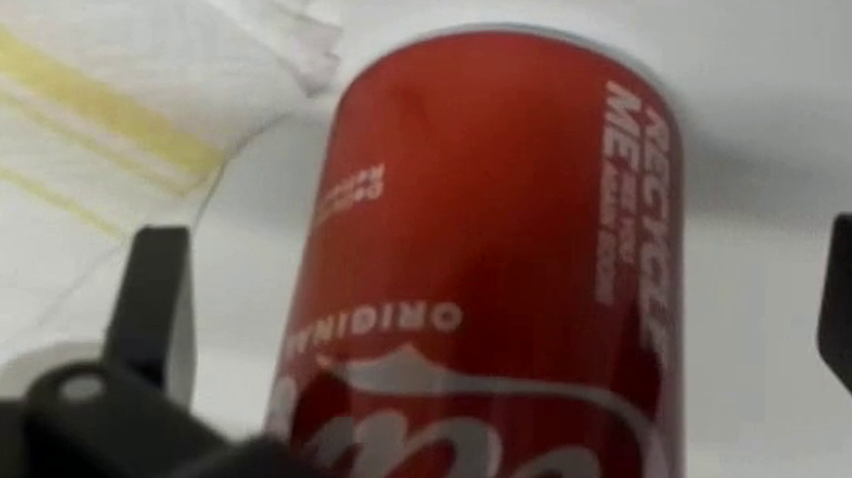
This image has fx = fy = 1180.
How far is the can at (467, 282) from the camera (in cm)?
16.6
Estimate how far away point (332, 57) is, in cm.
18.9
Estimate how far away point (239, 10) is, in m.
0.184
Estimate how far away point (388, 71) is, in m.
0.182
